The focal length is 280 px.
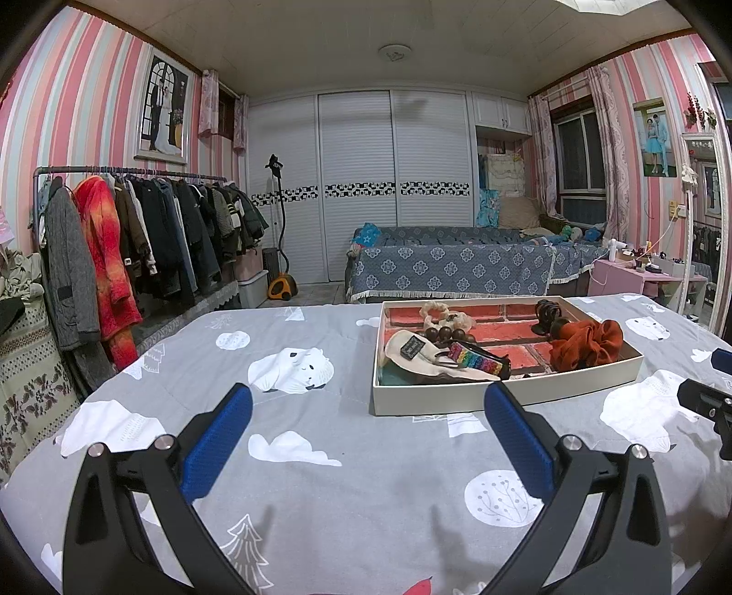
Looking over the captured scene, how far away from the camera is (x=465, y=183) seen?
3.315 meters

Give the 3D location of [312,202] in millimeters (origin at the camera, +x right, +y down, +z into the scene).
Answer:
(-695, -1265, 3424)

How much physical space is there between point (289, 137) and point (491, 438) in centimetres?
385.9

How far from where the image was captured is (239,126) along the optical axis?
283.4cm

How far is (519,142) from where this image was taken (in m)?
3.244

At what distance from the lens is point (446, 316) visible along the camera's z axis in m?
0.434

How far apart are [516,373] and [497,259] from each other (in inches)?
56.95

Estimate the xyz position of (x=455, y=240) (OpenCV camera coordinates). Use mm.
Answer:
(998, -676, 3016)

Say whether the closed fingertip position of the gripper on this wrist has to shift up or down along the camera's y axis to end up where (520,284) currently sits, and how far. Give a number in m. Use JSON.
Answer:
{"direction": "up", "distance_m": 0.137}

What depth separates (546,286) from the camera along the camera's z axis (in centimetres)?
159.8

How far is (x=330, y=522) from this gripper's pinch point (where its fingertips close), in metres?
0.116

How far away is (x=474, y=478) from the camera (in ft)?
0.557

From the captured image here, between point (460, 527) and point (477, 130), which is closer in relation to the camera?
point (460, 527)

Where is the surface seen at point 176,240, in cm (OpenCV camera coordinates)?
(-113.3, -35.7, 137.2)

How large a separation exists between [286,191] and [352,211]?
2.997ft

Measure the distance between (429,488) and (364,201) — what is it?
3.549 metres

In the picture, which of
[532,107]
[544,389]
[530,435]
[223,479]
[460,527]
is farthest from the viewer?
[532,107]

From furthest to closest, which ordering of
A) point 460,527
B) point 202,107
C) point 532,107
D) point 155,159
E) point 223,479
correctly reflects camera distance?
point 532,107, point 202,107, point 155,159, point 223,479, point 460,527

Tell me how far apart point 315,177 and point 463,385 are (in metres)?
3.581

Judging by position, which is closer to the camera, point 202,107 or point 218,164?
point 202,107

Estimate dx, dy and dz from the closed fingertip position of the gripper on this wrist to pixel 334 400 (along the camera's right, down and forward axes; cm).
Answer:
(-3.4, 6.9, 14.9)

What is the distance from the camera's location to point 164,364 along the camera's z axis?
12.84 inches

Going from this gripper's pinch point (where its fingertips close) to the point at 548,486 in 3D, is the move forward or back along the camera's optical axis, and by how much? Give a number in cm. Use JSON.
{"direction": "back", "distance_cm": 8.1}

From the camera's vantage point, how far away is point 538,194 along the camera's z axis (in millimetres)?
3125

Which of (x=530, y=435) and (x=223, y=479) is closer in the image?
(x=530, y=435)

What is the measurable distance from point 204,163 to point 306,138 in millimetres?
1383

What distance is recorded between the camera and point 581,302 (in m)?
0.475
